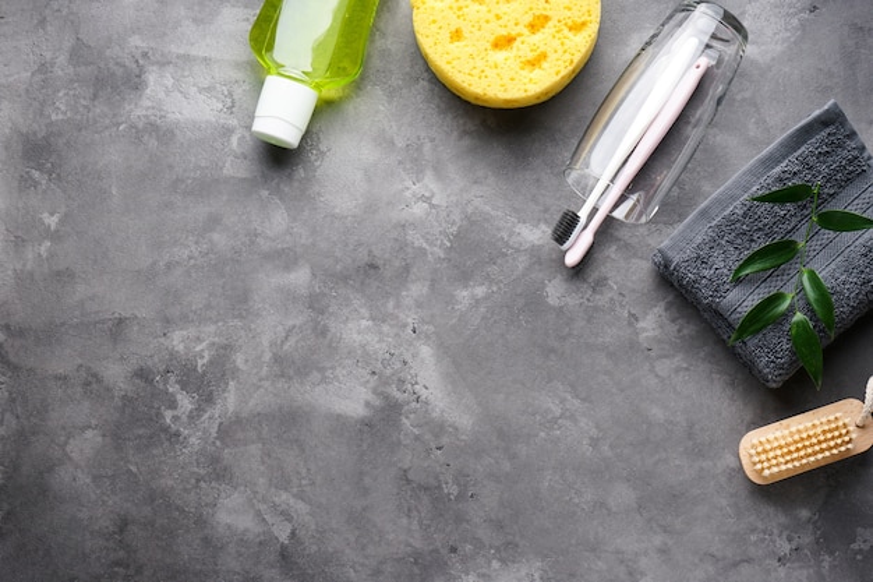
How much is the width of the green leaf at (808, 346)? -> 0.017 m
open gripper how much for the pink toothbrush at (642, 154)? -> 0.010 m
What's the actual width across the white bottle cap at (283, 110)? -> 0.036 m
How far should the jaws open to grab the brush bristle at (801, 445)? -> 0.029 m
